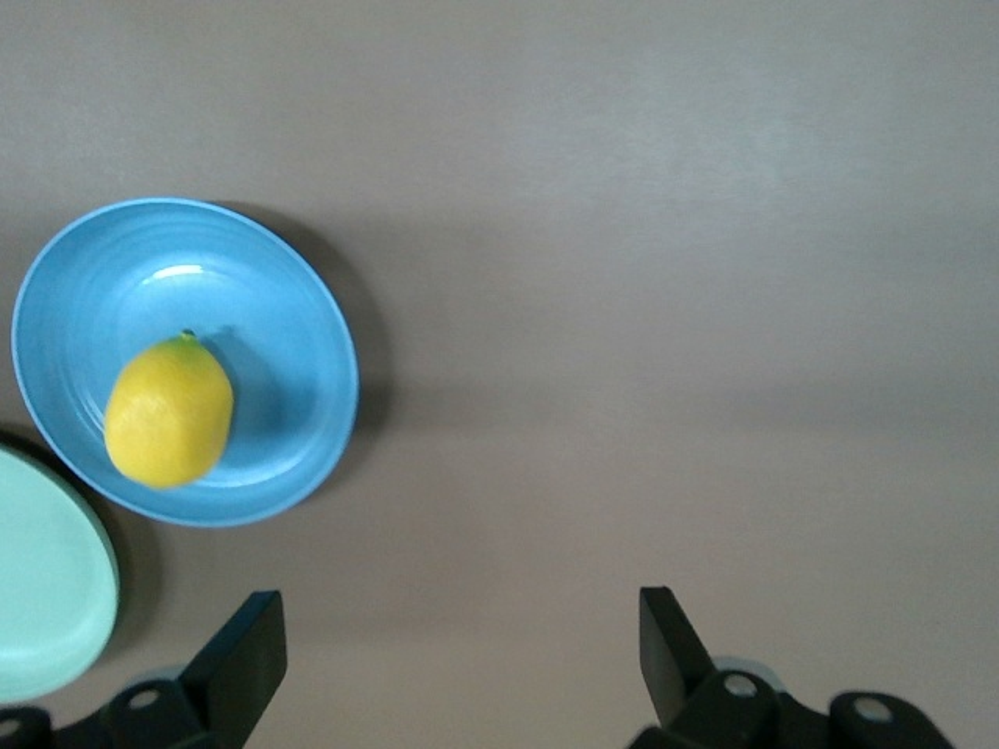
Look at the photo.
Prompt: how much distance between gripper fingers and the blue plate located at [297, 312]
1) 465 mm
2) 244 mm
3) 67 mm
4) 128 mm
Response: 2

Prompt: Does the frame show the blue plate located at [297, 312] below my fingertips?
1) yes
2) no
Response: 2

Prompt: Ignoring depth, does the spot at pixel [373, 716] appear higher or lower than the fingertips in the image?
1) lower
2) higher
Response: 1

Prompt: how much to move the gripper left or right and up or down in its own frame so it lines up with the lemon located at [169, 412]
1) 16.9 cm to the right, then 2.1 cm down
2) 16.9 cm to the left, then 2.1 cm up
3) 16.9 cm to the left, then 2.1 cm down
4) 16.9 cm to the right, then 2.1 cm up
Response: 2

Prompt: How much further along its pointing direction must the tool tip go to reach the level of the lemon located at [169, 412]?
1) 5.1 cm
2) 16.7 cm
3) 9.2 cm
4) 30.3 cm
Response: 2

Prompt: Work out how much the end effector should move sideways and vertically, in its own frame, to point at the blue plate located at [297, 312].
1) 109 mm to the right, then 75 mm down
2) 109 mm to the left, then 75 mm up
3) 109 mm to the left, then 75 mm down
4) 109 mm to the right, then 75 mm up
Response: 2

